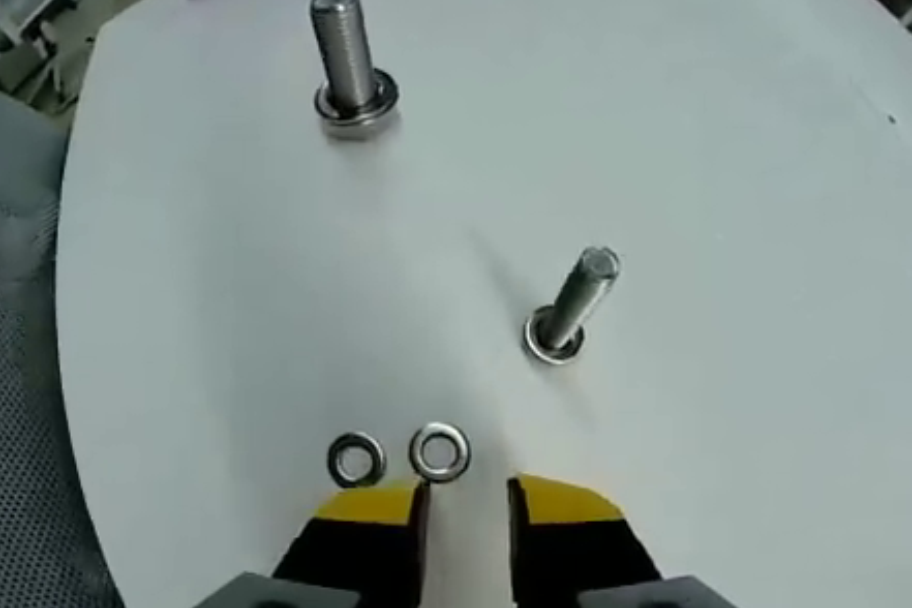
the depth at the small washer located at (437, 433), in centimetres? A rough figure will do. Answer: 13cm
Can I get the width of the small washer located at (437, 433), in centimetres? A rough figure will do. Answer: 2cm
